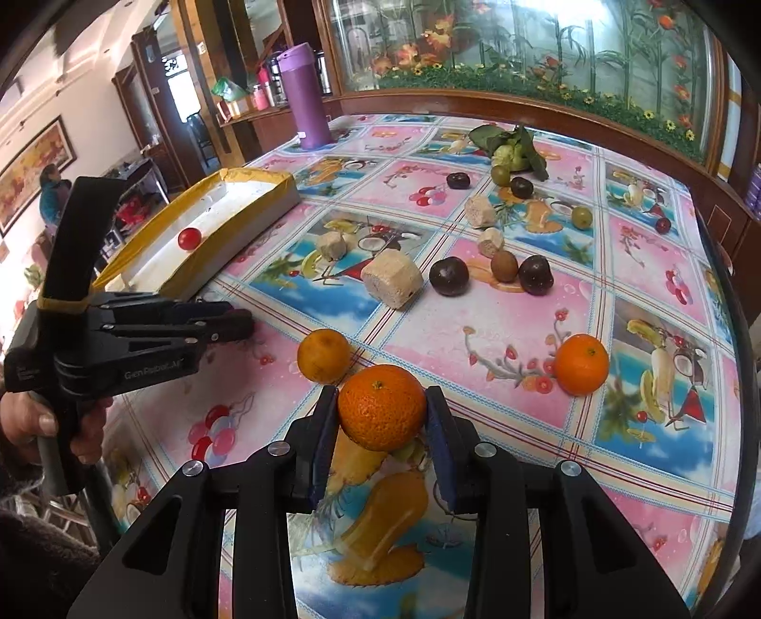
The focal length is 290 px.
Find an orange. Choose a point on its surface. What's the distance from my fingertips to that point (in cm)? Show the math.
Where the fingertips would meet: at (380, 398), depth ≈ 12.9 cm
Orange: at (383, 406), depth ≈ 10.1 cm
Forward = object depth - fingertip depth = 10.1 - 12.9 = -2.8 cm
Right of the fingertips ≈ 0.1 cm
Down from the fingertips ≈ -0.5 cm
Total distance = √(forward² + right² + down²) = √((-2.8)² + 0.1² + (-0.5)²) = 2.8 cm
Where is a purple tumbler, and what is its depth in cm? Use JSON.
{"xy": [308, 95], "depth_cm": 41.3}
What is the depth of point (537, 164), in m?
0.29
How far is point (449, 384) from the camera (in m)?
0.16
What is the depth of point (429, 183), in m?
0.32
